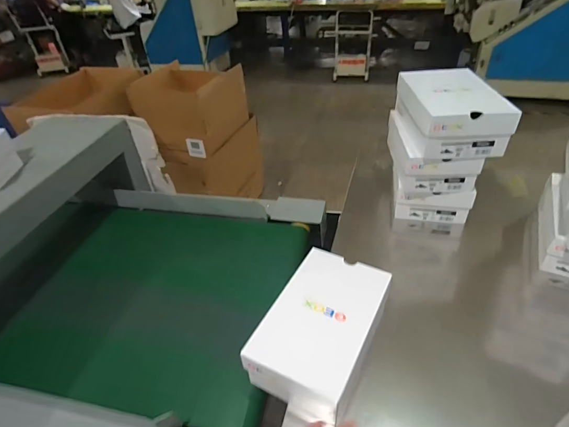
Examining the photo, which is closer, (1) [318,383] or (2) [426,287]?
(1) [318,383]

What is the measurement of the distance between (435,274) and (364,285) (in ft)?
1.63

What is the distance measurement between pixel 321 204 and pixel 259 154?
1.25 m

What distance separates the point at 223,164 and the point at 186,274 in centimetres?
114.8

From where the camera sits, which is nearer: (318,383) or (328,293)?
(318,383)

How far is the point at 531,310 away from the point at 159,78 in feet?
6.14

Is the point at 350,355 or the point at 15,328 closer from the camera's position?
the point at 350,355

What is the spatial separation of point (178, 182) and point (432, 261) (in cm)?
133.7

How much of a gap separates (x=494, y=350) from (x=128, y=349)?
97.0 centimetres

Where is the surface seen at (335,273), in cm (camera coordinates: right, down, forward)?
(10.7, 12.4, 73.4)

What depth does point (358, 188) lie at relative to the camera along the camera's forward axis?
125.7cm

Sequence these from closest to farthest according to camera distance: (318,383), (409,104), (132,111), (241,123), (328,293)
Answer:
(318,383)
(328,293)
(409,104)
(132,111)
(241,123)

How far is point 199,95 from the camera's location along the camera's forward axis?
165.2cm

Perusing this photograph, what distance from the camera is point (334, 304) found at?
67.5cm

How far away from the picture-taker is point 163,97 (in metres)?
1.69

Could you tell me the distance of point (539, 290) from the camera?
0.88 m

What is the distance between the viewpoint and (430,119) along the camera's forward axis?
2.593ft

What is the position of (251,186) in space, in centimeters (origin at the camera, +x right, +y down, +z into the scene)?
(-20.3, -16.6, 222.0)

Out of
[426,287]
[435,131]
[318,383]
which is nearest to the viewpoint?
[318,383]

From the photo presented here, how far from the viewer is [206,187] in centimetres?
185.3

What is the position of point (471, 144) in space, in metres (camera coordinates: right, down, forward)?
(0.435, -0.160, 0.819)

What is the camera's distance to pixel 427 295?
3.660 ft

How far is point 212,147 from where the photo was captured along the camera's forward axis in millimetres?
1832
